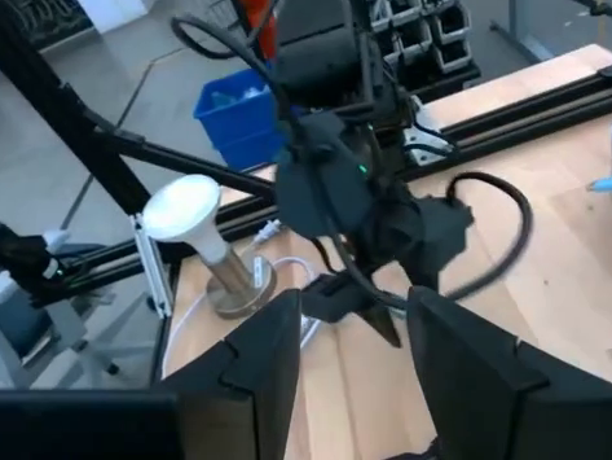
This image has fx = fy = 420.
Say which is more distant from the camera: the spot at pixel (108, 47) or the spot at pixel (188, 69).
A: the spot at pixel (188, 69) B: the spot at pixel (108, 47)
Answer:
B
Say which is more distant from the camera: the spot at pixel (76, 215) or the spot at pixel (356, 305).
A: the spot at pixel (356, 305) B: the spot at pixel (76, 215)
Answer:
B
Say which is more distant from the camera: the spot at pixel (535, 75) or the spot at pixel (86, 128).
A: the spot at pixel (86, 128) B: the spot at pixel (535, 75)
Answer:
B
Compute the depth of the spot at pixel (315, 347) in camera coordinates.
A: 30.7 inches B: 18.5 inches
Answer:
B
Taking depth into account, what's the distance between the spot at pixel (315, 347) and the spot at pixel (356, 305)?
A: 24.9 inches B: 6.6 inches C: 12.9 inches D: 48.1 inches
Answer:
B
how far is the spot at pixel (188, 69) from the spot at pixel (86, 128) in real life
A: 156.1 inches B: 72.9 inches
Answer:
A
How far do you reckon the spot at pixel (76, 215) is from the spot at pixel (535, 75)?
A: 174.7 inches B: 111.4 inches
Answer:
B
